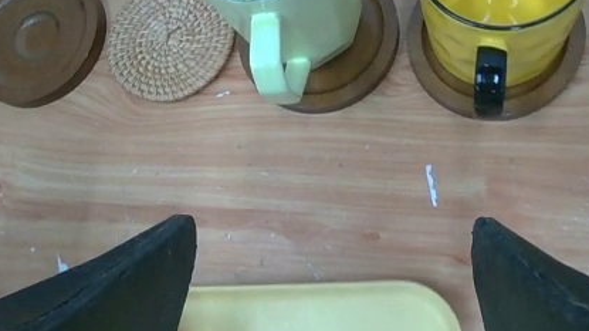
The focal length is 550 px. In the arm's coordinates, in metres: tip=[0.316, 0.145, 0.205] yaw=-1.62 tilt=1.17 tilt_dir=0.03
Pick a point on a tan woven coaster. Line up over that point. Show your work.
Tan woven coaster: at (168, 41)
Spot straight below the gripper: (399, 284)
Error right in the picture: about -0.162 m
Error up in the picture: about 0.170 m
Picture right, in the arm's axes = (cos(yaw), sin(yaw)) = (cos(-1.62), sin(-1.62)) = (-0.049, -0.999)
Picture up, in the arm's axes = (-sin(yaw), cos(yaw)) = (0.999, -0.049)
Move = error right * picture right + error up * picture up = -0.162 * (-0.049, -0.999) + 0.170 * (0.999, -0.049) = (0.178, 0.154) m
Goal = tip + move = (0.316, 0.145) + (0.178, 0.154) = (0.494, 0.299) m
Length of the move = sqrt(0.178^2 + 0.154^2) = 0.235 m
Lined up to begin with (within 0.02 m)? 0.235 >= 0.02, so no
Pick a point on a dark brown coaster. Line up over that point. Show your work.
Dark brown coaster: at (36, 43)
Spot straight below the gripper: (399, 284)
Error right in the picture: about -0.269 m
Error up in the picture: about 0.179 m
Picture right, in the arm's axes = (cos(yaw), sin(yaw)) = (cos(-1.62), sin(-1.62)) = (-0.049, -0.999)
Picture up, in the arm's axes = (-sin(yaw), cos(yaw)) = (0.999, -0.049)
Move = error right * picture right + error up * picture up = -0.269 * (-0.049, -0.999) + 0.179 * (0.999, -0.049) = (0.192, 0.260) m
Goal = tip + move = (0.316, 0.145) + (0.192, 0.260) = (0.508, 0.405) m
Length of the move = sqrt(0.192^2 + 0.260^2) = 0.323 m
Lined up to begin with (within 0.02 m)? 0.323 >= 0.02, so no
